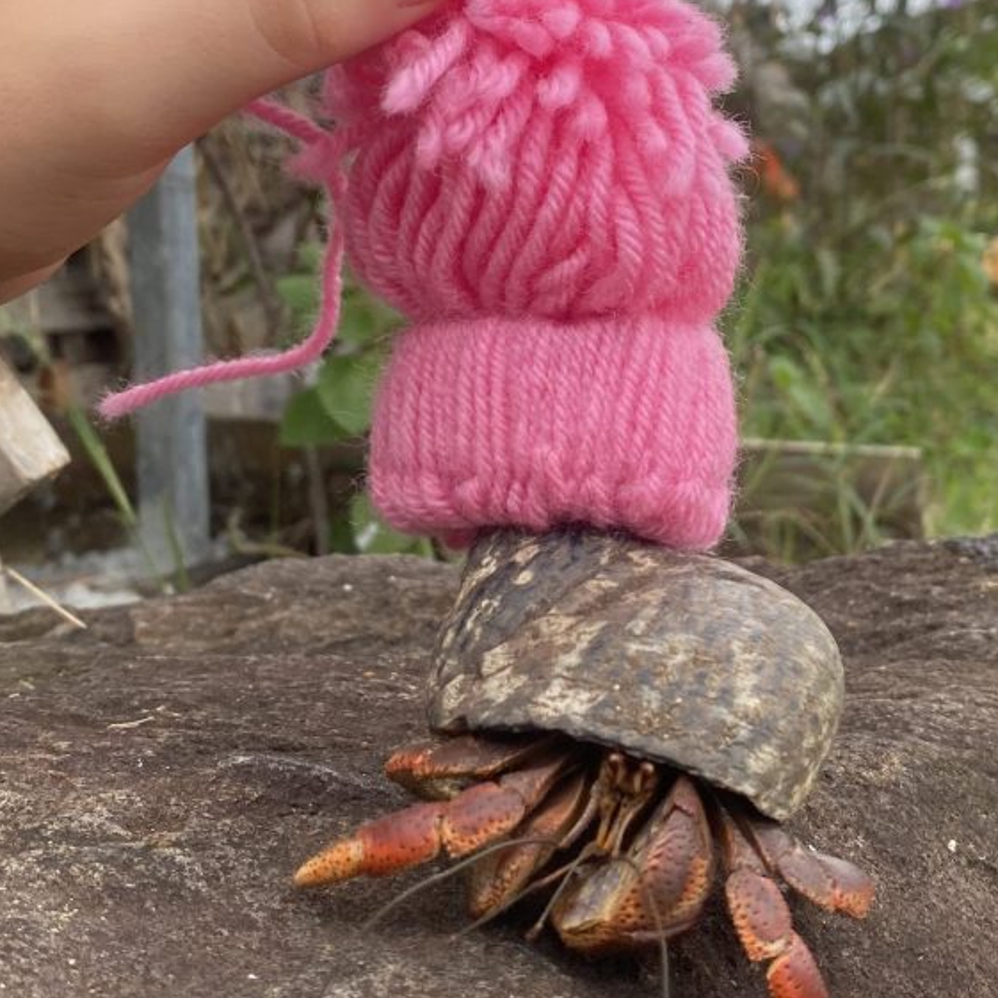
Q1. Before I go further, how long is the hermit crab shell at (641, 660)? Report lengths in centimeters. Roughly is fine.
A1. 6 centimeters.

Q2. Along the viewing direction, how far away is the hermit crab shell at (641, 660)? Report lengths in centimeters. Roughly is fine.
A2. 38 centimeters.

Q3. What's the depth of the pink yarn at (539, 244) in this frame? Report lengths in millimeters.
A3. 398 millimeters.

